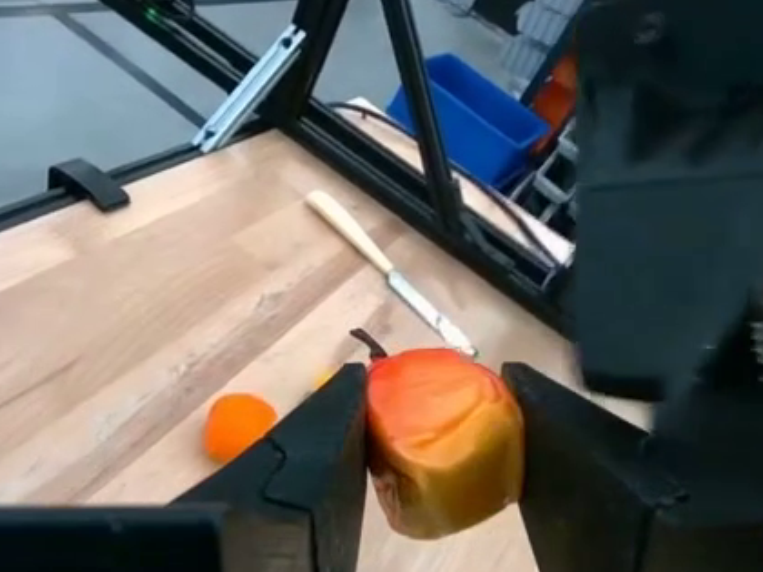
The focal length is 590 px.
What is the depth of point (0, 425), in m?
0.307
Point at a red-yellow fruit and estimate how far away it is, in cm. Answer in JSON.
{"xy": [440, 438], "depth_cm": 8.7}
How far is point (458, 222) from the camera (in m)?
0.589
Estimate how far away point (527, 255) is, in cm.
61.5
